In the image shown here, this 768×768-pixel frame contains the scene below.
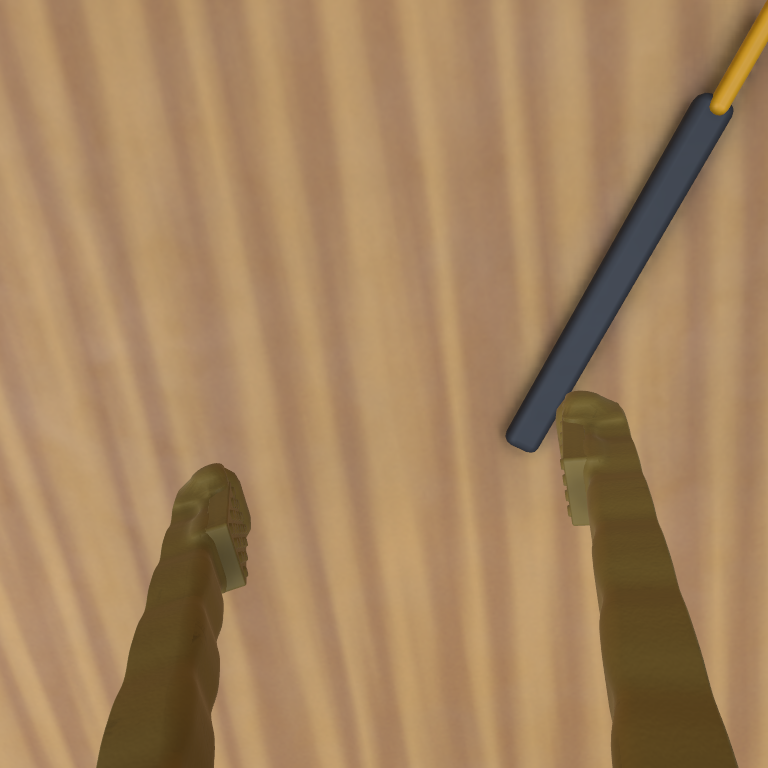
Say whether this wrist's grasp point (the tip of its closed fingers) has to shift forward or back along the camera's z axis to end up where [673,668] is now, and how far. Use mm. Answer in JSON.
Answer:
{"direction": "back", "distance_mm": 102}

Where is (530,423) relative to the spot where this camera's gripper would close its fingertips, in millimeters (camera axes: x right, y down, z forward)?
(84, -1, 162)

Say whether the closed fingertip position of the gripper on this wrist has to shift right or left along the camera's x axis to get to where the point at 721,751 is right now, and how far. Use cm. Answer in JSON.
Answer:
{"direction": "right", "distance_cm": 3.1}

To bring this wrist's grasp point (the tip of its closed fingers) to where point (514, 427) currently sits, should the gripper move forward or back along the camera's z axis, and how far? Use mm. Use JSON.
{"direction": "forward", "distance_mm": 165}

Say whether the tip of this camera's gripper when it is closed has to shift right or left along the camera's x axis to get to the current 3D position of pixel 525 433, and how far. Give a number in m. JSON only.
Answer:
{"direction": "right", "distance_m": 0.082}

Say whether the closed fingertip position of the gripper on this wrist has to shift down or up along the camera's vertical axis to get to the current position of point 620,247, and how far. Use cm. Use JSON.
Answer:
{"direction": "up", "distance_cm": 10.1}

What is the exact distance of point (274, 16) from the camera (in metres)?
0.295

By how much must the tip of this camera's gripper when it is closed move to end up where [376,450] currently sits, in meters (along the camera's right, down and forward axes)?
(-0.009, 0.018, 0.184)

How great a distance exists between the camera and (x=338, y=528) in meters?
0.370

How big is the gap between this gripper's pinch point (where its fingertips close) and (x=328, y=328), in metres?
0.179

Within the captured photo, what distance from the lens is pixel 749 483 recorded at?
355mm

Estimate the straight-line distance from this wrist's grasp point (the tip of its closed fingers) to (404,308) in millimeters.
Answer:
175

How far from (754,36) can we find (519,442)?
0.795ft

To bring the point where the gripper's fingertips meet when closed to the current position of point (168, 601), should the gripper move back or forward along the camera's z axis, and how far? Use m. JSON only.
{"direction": "back", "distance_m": 0.061}

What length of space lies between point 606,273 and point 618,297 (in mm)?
16

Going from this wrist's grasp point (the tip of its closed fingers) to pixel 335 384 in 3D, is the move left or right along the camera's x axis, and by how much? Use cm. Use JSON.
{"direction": "left", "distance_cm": 3.5}

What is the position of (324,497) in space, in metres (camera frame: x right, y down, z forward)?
(-0.039, 0.075, 0.364)

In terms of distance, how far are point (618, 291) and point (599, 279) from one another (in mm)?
13

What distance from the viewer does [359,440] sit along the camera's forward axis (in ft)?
1.161

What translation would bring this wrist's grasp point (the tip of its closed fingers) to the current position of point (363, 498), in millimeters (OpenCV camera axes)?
(-18, 51, 192)
